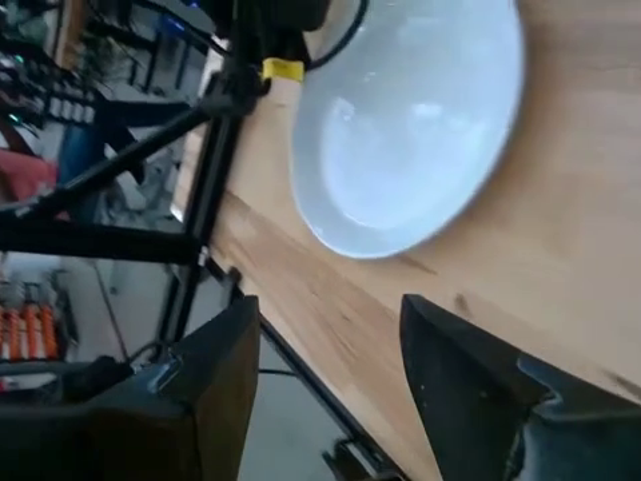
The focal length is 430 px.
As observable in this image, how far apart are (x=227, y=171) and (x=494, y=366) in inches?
21.40

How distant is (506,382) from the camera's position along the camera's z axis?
0.066 m

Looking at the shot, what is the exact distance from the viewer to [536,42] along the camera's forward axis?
0.896 feet

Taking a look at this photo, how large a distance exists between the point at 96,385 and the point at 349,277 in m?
0.437

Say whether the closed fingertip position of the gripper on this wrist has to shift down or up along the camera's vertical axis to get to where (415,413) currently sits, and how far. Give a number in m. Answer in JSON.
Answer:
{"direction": "down", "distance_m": 0.105}

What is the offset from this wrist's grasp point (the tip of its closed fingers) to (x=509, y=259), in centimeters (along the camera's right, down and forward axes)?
(11.1, -0.7, 16.2)

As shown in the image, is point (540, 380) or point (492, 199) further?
point (492, 199)

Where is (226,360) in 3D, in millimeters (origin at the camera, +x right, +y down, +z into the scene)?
(-16, 20, 70)

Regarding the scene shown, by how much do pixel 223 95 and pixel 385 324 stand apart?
0.229 m

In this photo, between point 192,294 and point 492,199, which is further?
point 192,294

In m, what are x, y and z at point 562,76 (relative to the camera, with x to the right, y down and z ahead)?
(0.140, -0.095, 0.258)

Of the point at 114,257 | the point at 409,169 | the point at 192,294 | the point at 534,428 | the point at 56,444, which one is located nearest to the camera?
the point at 56,444

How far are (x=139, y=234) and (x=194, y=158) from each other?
155 mm

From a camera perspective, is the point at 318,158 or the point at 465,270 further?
the point at 318,158

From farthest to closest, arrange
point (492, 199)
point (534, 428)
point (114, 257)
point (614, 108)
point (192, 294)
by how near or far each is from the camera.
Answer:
point (192, 294)
point (114, 257)
point (492, 199)
point (614, 108)
point (534, 428)

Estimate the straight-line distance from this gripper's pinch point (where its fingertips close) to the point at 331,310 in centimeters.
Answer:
28.8

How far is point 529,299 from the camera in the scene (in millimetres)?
261

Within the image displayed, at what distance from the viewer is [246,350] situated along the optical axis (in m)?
0.085

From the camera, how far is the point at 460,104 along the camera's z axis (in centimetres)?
31.0

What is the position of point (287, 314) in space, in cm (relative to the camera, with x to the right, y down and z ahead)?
(-3.4, 7.6, 44.7)

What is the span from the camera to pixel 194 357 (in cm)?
6.9

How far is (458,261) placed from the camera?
0.300m

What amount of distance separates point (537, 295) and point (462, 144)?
4.42 inches

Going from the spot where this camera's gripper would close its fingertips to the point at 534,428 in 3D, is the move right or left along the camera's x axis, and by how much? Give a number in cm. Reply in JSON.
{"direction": "right", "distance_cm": 2.5}

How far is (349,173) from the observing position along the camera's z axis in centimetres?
39.4

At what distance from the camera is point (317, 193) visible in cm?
42.1

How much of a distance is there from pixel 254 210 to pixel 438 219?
271mm
